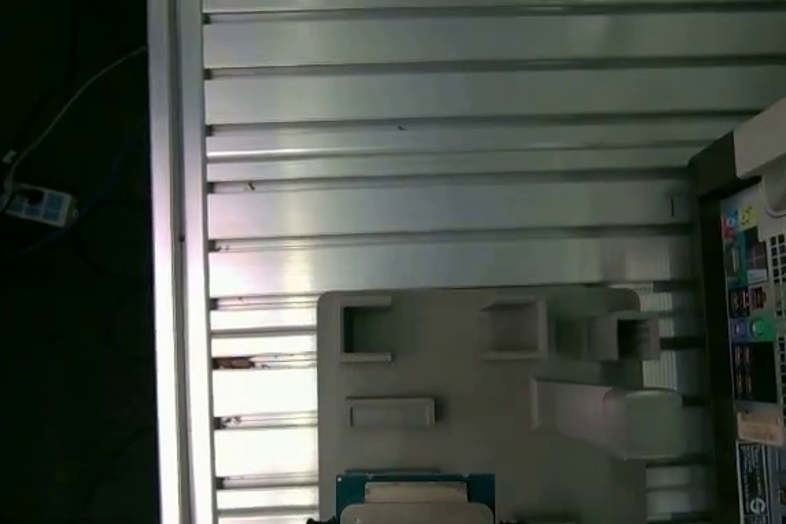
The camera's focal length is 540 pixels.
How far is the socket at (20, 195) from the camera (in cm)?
116.2
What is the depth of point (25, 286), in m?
1.162
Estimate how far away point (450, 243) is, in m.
0.369
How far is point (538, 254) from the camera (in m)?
0.370
